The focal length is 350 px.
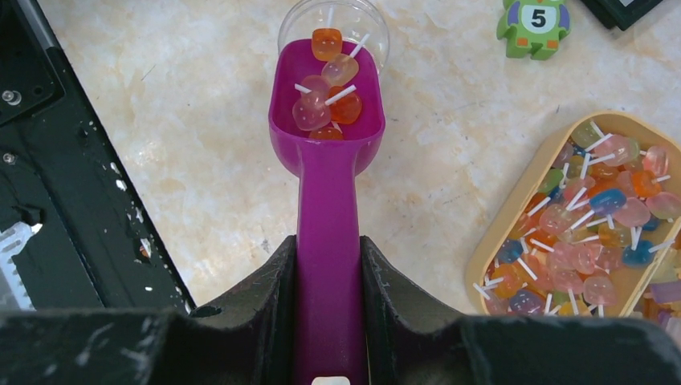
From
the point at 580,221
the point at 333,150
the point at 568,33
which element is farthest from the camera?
the point at 568,33

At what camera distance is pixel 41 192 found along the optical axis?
30.3 centimetres

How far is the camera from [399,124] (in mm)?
306

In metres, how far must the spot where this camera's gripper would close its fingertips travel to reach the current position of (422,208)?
0.17

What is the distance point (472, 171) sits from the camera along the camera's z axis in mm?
301

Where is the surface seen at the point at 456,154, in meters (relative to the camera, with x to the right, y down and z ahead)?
(0.101, -0.035, 0.302)

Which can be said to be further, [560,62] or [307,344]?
[560,62]

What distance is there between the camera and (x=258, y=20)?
12.42 inches

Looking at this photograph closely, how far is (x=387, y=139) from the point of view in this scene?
1.000 ft

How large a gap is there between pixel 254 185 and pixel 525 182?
22.6 centimetres

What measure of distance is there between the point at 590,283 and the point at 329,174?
0.24 metres

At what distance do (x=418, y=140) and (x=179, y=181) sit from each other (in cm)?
21.4

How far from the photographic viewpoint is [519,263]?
26.6cm

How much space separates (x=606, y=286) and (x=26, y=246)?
0.48 metres

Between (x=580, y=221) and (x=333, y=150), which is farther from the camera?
(x=580, y=221)

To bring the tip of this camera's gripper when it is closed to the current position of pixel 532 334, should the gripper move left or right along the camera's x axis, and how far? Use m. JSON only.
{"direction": "right", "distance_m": 0.022}

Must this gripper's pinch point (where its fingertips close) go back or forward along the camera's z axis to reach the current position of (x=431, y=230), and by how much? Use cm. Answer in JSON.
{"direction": "forward", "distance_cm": 15.0}

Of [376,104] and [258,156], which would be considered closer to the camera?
[376,104]

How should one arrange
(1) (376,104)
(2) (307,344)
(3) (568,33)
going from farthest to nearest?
(3) (568,33), (1) (376,104), (2) (307,344)

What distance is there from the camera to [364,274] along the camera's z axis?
11.1 cm

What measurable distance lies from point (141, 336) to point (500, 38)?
0.35m

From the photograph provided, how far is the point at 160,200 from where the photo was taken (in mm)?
306

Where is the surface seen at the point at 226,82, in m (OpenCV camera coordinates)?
(-0.104, -0.102, 0.312)

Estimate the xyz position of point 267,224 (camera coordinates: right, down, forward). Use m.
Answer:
(-0.063, 0.025, 0.303)

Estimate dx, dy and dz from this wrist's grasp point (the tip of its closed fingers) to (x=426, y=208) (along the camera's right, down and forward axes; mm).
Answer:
(78, -8, 151)

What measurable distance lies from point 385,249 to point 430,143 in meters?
0.10

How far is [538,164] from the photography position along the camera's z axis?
0.28 m
